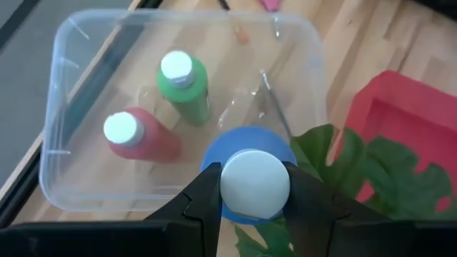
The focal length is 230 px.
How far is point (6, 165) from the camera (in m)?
1.175
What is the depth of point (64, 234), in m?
0.035
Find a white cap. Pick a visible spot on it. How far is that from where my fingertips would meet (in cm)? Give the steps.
Where the fingertips would meet: pixel (252, 171), depth: about 11.0 cm
White cap: pixel (254, 177), depth: about 8.7 cm
Ahead = object depth - fingertip depth = 8.7 - 11.0 = -2.3 cm
Right of the fingertips: about -0.1 cm
Down from the fingertips: about -0.1 cm
Distance = sqrt(ahead^2 + right^2 + down^2) = sqrt((-2.3)^2 + (-0.1)^2 + (-0.1)^2) = 2.3 cm
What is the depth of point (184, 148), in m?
0.355
